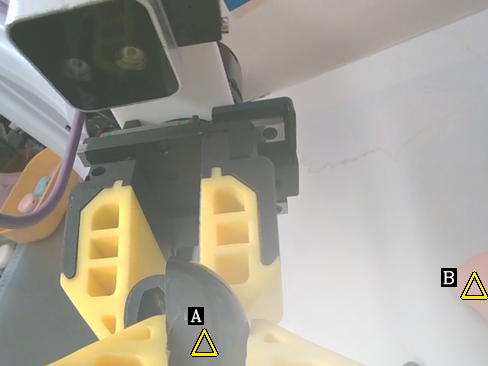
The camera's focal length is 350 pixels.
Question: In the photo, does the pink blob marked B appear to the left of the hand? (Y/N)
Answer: N.

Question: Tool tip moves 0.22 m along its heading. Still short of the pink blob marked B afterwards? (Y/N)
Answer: N.

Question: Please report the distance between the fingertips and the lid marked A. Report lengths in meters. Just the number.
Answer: 0.020

